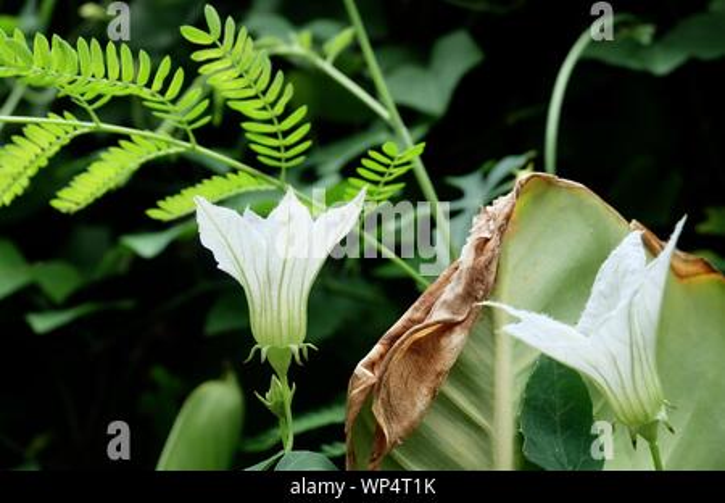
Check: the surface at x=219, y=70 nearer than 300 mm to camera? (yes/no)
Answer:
no
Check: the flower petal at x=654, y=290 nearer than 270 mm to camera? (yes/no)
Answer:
no
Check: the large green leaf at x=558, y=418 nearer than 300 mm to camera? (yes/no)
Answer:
no
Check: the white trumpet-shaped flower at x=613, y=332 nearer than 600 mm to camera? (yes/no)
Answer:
yes
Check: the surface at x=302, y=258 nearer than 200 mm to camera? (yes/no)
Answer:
no
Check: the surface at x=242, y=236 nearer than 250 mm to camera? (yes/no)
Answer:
no
